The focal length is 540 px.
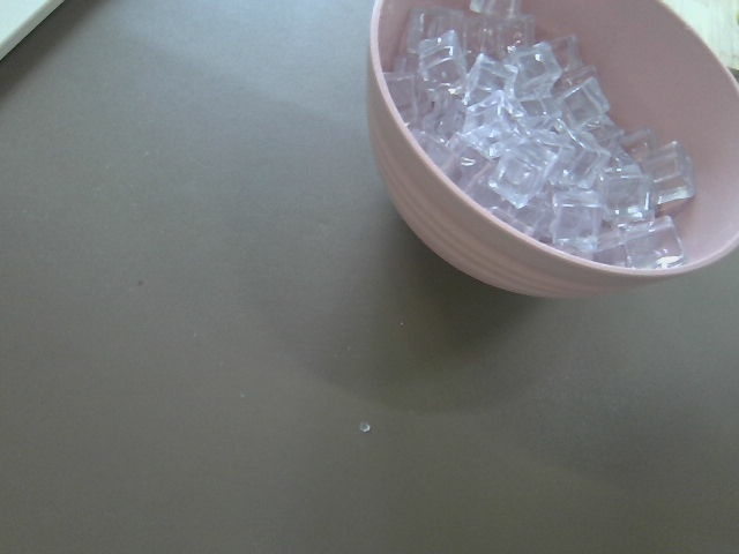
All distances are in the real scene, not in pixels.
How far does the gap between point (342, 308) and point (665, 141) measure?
0.208 meters

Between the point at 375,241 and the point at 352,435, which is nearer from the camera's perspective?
the point at 352,435

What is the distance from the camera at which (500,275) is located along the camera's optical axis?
0.742 ft

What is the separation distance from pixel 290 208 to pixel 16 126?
13.5cm

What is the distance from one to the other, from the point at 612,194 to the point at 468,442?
0.488 feet

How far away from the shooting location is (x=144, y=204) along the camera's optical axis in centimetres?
26.3

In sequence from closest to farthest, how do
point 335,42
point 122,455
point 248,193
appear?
1. point 122,455
2. point 248,193
3. point 335,42

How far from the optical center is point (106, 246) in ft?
0.825

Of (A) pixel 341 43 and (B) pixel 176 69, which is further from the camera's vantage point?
(A) pixel 341 43

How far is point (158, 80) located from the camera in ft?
0.939

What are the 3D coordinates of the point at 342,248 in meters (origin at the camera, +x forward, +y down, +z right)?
(0.286, -0.017, -0.015)

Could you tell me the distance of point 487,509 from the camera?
266mm

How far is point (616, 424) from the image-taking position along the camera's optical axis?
0.303 metres

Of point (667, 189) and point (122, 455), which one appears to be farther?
point (667, 189)

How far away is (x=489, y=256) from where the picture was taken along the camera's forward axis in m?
0.217

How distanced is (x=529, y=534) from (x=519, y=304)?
0.394ft

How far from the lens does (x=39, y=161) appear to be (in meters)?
0.254

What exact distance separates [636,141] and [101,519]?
329mm

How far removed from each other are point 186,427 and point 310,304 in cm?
8.1

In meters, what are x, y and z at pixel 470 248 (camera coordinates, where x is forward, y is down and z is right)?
(0.218, -0.013, 0.041)

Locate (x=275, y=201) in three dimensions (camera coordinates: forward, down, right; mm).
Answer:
(283, -42, -50)

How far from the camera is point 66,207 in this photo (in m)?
0.252

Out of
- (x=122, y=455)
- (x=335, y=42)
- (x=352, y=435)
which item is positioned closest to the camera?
(x=122, y=455)
